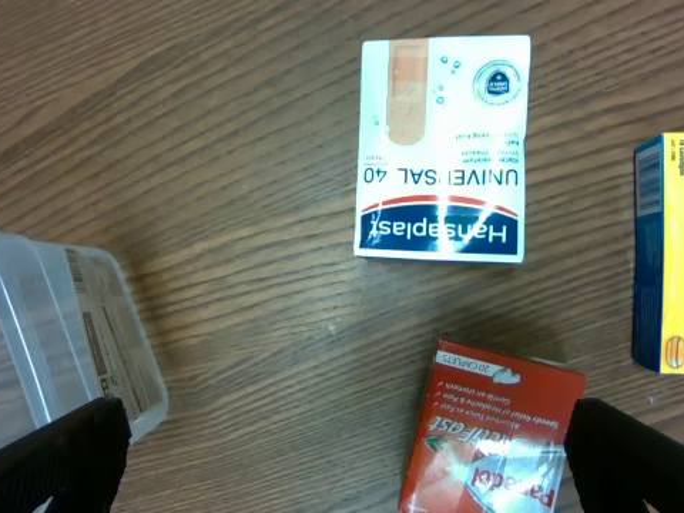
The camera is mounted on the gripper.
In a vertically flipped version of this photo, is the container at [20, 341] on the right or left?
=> Left.
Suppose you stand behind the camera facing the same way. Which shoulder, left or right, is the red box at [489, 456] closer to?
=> Right.
